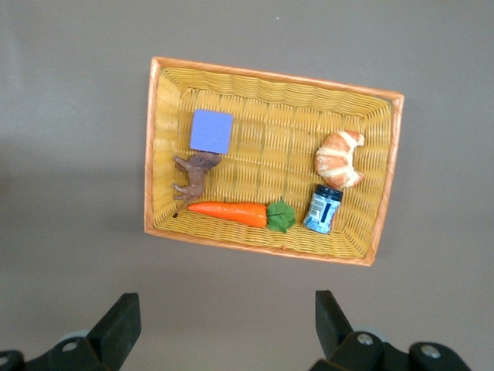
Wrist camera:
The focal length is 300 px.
Operator: Is the orange basket at 154,154 less than 18cm from the gripper's fingertips? Answer in JSON.
Robot: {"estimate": false}
